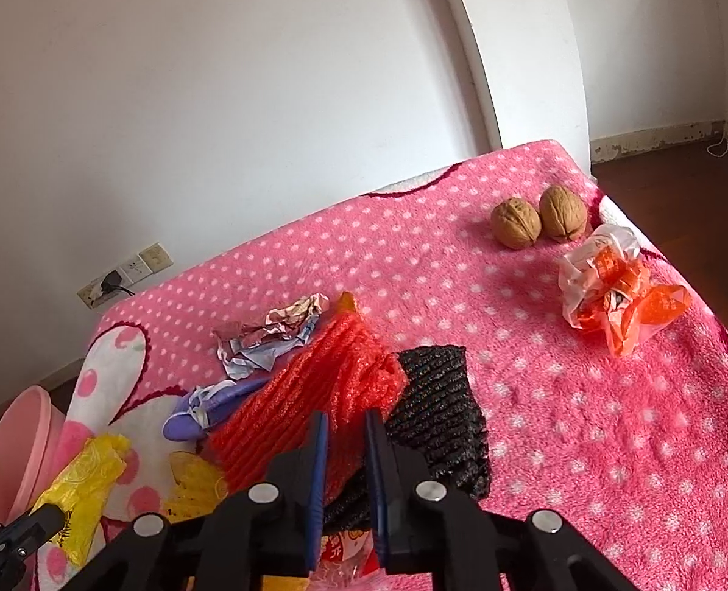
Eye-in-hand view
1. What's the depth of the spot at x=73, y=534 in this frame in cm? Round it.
approximately 13 cm
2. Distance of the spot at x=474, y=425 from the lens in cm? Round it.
approximately 12 cm
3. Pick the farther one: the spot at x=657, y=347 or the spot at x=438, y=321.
the spot at x=438, y=321
